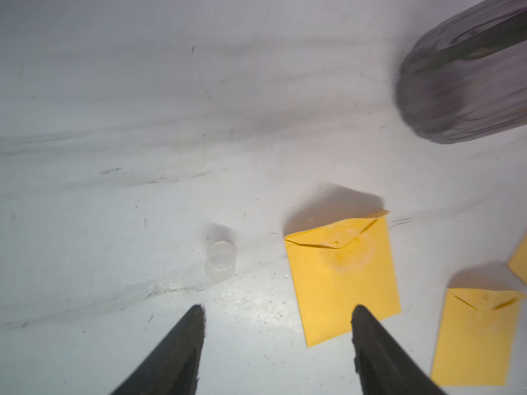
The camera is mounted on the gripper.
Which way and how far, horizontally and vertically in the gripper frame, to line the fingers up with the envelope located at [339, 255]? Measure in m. 0.060 meters right and 0.074 meters down
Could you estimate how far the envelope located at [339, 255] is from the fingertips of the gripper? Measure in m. 0.151 meters
